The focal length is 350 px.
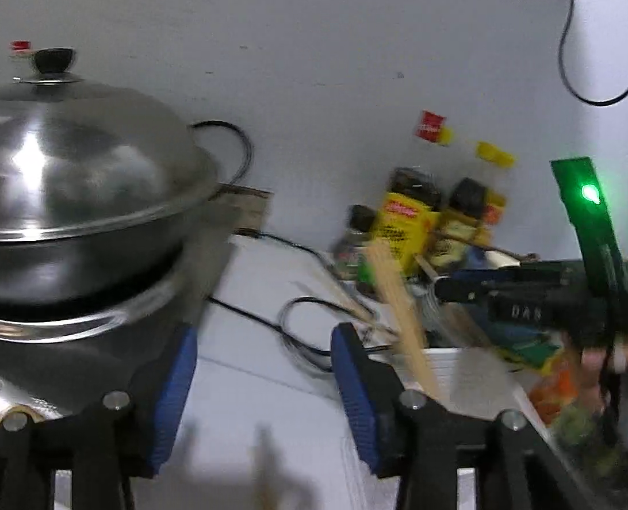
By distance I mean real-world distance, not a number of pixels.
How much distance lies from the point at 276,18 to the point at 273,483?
54.3cm

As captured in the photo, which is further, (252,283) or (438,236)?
(438,236)

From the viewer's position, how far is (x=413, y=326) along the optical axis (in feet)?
0.71

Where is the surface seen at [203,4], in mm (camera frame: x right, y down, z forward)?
(-145, -360, 394)

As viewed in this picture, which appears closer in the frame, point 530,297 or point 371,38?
point 530,297

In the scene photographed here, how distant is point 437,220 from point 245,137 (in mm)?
317

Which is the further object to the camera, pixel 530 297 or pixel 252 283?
pixel 252 283

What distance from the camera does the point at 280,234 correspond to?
1.911 feet

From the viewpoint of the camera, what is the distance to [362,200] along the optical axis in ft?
1.83

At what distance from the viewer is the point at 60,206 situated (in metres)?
0.17

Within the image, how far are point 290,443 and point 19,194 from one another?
0.923 feet

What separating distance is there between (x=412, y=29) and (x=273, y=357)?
479 millimetres

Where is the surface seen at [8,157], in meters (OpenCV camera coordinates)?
(-0.187, -0.060, 0.152)

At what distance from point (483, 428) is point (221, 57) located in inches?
20.44

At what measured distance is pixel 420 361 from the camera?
0.21 metres

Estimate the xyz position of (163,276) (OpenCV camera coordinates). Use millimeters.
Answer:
(-126, 19, 277)

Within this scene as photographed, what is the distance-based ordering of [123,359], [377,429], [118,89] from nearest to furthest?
[377,429] → [123,359] → [118,89]

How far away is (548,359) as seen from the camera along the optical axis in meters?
0.33

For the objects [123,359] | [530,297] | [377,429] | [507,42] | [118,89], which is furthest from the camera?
[507,42]

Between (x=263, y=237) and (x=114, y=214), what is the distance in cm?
38.3

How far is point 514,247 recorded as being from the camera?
609mm

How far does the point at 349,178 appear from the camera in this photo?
0.54 meters

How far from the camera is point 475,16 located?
1.348 feet
